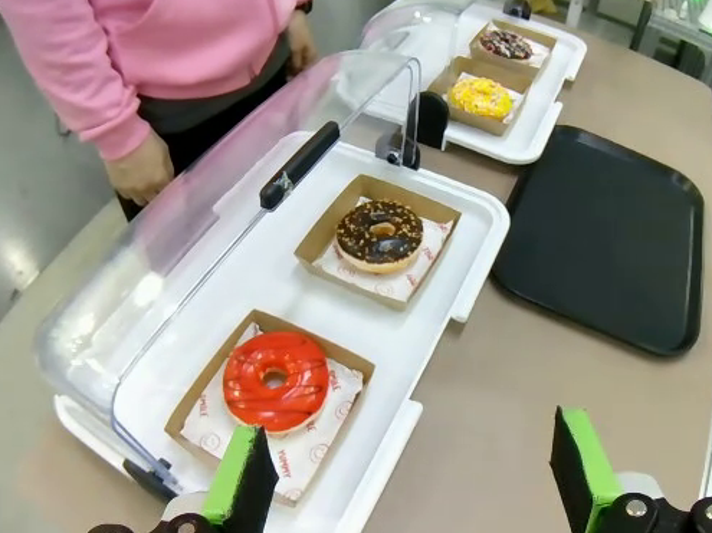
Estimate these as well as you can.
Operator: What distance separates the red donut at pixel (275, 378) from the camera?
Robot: around 17.6 inches
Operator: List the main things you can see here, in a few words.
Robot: Donuts, cardboard boxes, trays, clear covers, table, person, gripper
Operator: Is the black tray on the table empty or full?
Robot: The black tray is empty.
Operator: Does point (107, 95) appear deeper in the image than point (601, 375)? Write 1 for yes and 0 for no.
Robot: 1
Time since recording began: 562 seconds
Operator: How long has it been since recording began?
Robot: It has been 562 seconds since recording began.
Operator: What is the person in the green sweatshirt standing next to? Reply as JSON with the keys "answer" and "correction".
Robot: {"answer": "a table with donuts on it", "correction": "the sweatshirt is pink, not green"}
